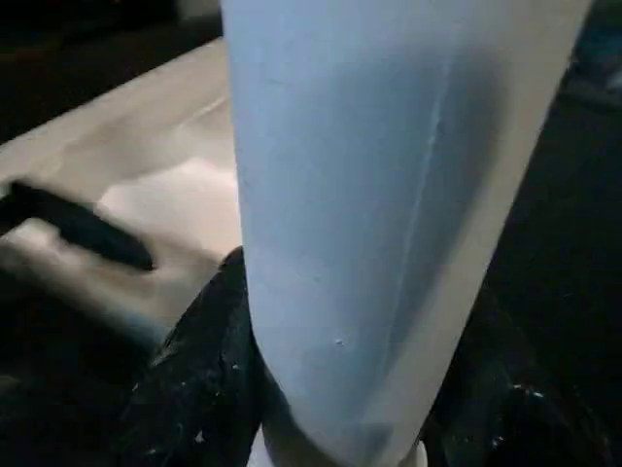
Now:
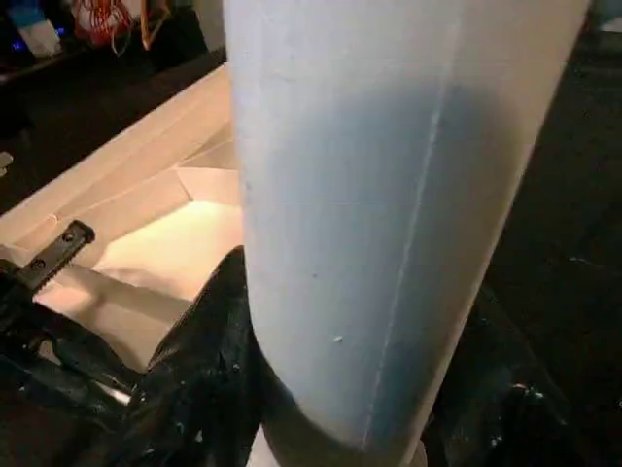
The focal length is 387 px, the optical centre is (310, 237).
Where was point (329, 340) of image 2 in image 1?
moved
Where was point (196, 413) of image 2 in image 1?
on the gripper
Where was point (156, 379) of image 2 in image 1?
on the gripper
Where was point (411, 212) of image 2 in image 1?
moved
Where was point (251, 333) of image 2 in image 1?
on the gripper
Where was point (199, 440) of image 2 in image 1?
on the gripper
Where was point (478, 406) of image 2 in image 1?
on the gripper
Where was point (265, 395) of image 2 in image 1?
on the gripper
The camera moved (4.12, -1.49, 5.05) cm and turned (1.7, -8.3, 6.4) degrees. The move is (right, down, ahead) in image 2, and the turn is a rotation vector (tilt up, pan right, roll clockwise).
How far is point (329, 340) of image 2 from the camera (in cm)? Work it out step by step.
Same point in image 1: it moved, so can't triangulate
Depth by eye ≈ 6.0 cm
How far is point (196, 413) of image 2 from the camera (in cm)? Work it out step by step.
Same point in image 1: it moves with the camera, so can't triangulate
Depth by eye ≈ 5.5 cm
